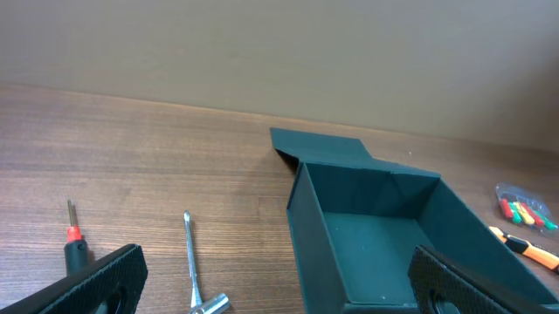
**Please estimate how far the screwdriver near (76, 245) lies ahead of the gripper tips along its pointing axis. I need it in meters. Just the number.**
0.124

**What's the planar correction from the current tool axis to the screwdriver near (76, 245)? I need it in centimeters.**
left by 18.5, down by 11.3

